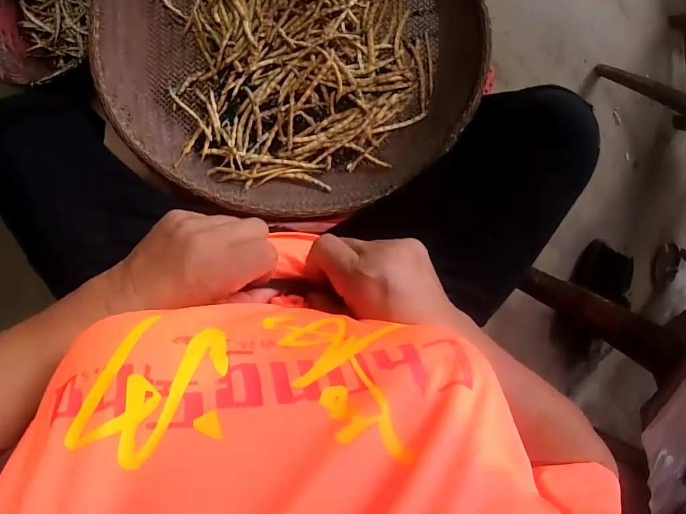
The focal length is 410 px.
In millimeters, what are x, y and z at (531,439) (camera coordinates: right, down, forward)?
(152, 134, 269)

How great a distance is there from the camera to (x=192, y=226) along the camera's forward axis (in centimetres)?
26.2

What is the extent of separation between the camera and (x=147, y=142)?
0.430m

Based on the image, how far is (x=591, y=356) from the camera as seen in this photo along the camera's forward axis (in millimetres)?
956

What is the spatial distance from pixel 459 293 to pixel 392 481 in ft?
0.923

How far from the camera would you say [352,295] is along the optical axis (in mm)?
286

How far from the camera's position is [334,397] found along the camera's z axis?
0.193 m

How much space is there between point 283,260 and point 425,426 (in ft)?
0.654

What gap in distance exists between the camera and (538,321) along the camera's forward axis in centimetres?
98.7

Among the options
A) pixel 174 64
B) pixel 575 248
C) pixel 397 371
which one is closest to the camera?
pixel 397 371

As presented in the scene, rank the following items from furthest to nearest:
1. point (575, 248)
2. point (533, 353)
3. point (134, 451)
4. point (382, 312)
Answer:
point (533, 353)
point (575, 248)
point (382, 312)
point (134, 451)

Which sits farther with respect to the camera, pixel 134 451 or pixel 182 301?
pixel 182 301

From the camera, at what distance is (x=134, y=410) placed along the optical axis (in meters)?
0.158

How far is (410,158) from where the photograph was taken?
0.500m

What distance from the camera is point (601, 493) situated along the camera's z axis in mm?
230

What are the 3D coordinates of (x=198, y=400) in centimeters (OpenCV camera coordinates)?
(-6.5, 6.6, 17.2)

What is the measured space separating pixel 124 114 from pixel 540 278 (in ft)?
2.053

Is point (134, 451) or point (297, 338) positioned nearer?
point (134, 451)

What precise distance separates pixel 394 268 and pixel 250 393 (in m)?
0.143

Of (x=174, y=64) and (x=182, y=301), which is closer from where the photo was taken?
(x=182, y=301)

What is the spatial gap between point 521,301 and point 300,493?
987 mm

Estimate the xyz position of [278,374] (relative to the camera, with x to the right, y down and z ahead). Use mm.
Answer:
(-31, 59, 198)

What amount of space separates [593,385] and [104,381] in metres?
1.201
